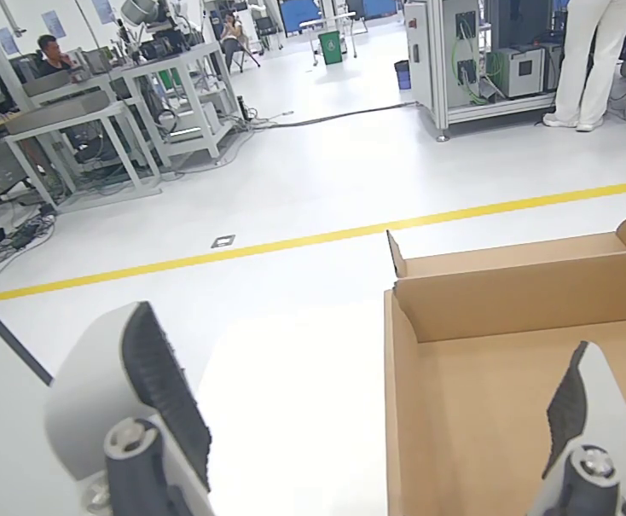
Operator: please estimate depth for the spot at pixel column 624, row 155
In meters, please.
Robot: 2.18 m from the camera.
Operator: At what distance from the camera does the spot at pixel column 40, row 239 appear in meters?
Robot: The camera is 3.24 m from the spot at pixel column 40, row 239.
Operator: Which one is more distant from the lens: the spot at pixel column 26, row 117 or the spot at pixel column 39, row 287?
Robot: The farther one is the spot at pixel column 26, row 117.
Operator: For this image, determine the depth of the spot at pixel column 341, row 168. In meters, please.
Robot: About 2.94 m.
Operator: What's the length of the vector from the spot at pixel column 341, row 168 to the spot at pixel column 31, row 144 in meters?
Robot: Close to 2.72 m.
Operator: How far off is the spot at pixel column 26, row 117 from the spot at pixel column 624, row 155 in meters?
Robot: It's about 4.19 m.
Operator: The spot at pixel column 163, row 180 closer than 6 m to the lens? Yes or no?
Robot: yes
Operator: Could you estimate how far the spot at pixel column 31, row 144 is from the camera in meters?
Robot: 3.79 m or so.
